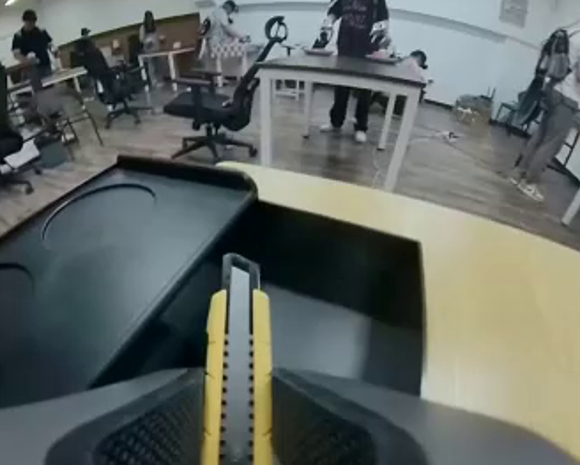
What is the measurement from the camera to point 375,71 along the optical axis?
120.4 cm

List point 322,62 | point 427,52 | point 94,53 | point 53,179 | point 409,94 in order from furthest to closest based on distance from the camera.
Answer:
point 427,52, point 94,53, point 53,179, point 322,62, point 409,94

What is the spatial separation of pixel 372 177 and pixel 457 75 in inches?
143.51

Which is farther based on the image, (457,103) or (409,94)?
(457,103)

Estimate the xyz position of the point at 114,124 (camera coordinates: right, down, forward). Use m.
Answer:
(-2.205, -1.427, 2.824)

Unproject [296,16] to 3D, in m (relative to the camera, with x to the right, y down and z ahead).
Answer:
(0.253, -3.724, 3.968)

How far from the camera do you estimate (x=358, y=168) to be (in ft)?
6.74

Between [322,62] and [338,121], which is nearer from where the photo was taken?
[322,62]

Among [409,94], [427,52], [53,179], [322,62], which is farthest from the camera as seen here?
[427,52]

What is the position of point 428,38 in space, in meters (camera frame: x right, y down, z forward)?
(2.330, -3.052, 3.638)

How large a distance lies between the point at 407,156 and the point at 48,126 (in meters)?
3.45

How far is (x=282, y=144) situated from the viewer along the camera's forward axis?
2.35 m

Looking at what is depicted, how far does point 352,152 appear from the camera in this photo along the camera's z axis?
7.498 ft

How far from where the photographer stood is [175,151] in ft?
7.06

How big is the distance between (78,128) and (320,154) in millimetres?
3212

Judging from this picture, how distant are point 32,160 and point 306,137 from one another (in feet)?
9.23

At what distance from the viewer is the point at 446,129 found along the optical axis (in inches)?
126.33

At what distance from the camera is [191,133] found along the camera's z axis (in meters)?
2.50

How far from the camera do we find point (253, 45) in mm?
4182

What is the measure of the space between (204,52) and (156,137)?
257.8 cm

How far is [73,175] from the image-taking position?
176.1 centimetres

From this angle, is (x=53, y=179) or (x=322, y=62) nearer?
(x=322, y=62)

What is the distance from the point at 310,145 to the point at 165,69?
4155 mm
